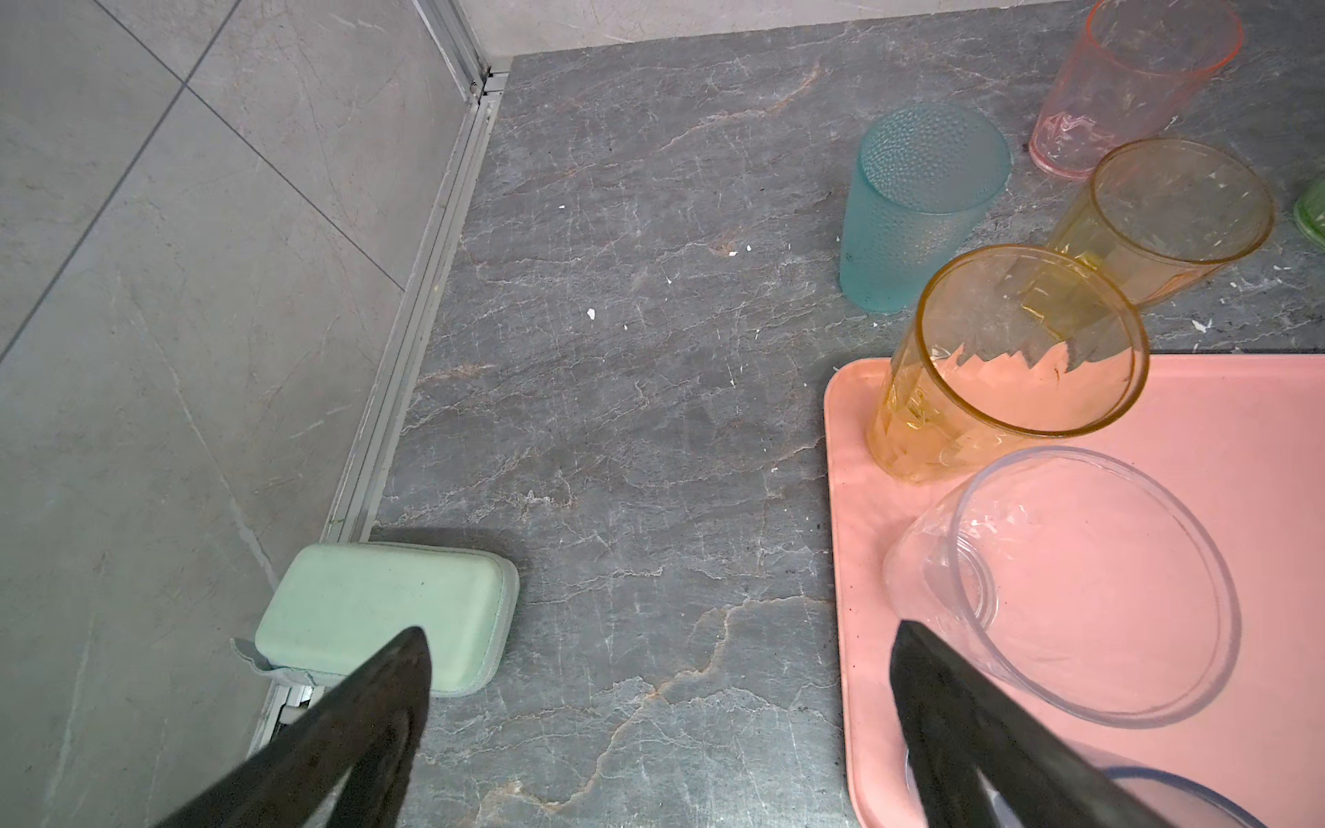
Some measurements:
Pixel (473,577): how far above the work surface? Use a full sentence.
Relative to the work surface, the height of pixel (473,577) is 4.3 centimetres.
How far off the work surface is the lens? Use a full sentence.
The lens's height over the work surface is 32.7 centimetres.
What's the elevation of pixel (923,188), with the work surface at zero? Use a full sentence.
Relative to the work surface, the height of pixel (923,188) is 10.8 centimetres.
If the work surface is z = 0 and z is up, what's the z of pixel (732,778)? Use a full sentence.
Relative to the work surface, the height of pixel (732,778) is 0.0 centimetres.
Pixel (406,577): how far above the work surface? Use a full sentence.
Measured up from the work surface, pixel (406,577) is at 4.0 centimetres.
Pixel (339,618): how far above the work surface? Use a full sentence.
Pixel (339,618) is 4.0 centimetres above the work surface.
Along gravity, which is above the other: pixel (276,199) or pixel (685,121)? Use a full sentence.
Of pixel (276,199) and pixel (685,121), pixel (276,199) is higher.
